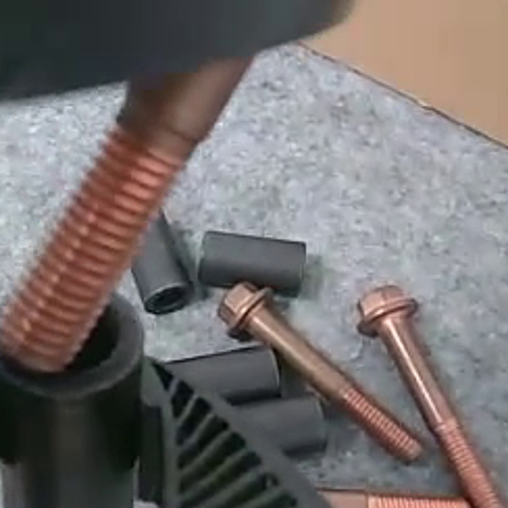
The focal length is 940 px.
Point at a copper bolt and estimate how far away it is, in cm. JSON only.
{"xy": [248, 311], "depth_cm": 29.9}
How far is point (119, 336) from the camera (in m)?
0.123
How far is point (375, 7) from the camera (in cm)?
33.3
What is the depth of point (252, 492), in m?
0.103
